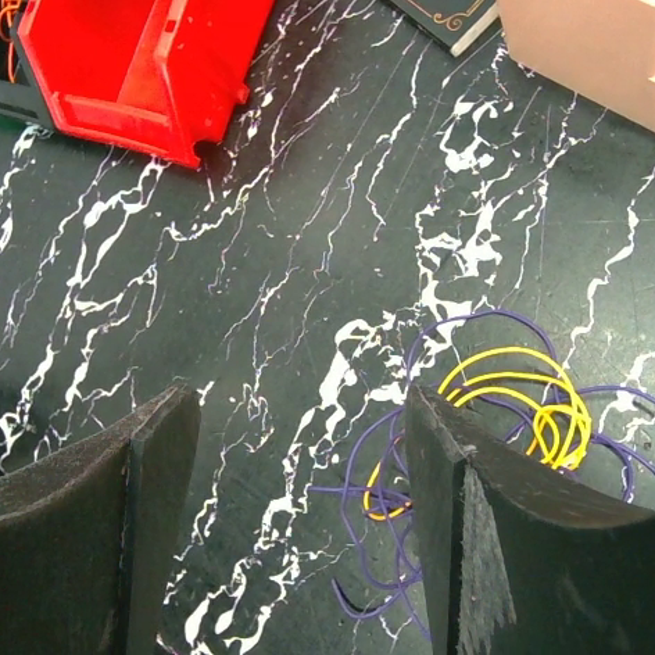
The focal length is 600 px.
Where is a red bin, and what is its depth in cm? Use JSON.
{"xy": [138, 54], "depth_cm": 42.0}
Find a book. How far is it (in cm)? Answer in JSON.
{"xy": [455, 22], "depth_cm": 32.2}
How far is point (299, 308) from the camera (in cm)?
34.1
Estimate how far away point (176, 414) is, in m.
0.13
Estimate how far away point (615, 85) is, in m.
0.27
